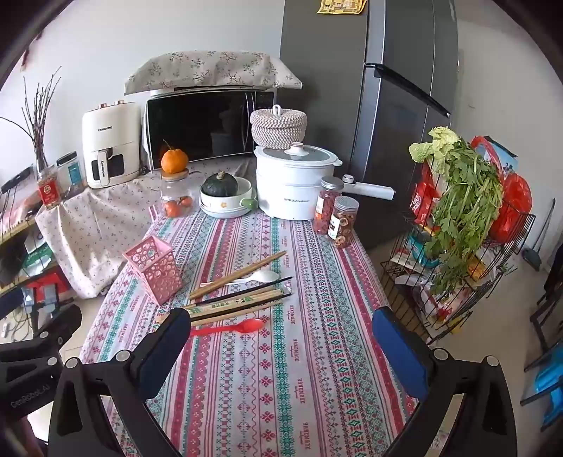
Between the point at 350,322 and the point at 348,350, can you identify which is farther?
the point at 350,322

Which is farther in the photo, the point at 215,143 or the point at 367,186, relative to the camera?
the point at 215,143

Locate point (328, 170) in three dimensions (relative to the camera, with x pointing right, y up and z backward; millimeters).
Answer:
(115, 195, -520)

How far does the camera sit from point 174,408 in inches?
8.26

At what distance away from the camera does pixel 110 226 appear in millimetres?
608

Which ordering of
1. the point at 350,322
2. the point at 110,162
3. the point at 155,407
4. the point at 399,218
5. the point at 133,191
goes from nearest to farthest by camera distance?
1. the point at 155,407
2. the point at 350,322
3. the point at 110,162
4. the point at 133,191
5. the point at 399,218

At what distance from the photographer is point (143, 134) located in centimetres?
55.2

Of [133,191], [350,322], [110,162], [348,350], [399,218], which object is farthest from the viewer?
[399,218]

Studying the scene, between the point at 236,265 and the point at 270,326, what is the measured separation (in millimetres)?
165

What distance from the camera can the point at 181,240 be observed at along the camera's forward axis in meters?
0.504

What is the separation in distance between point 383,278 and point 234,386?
55.8cm

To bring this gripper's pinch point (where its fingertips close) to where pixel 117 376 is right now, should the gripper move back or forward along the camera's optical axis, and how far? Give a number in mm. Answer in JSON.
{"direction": "back", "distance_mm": 80}

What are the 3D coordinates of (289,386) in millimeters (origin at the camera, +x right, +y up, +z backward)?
(9, -196, -261)

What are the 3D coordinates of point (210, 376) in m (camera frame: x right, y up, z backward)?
(-0.106, -0.189, -0.263)

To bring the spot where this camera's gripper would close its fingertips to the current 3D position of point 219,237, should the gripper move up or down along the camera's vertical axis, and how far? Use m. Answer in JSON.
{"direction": "up", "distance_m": 0.060}

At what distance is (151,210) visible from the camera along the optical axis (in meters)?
0.663

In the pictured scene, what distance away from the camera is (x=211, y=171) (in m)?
0.737

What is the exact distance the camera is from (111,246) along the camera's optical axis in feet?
2.071

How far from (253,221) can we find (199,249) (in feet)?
0.569

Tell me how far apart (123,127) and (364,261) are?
2.731 ft

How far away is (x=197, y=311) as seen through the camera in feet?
1.136

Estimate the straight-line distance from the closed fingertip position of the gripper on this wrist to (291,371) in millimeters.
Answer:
211

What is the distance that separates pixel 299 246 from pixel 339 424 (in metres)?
0.394

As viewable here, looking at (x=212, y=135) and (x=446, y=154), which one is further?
(x=212, y=135)

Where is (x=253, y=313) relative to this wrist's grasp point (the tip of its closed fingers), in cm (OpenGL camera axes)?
(-5.2, -7.9, -23.7)

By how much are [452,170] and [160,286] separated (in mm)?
540

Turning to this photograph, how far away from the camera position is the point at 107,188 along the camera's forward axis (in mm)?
549
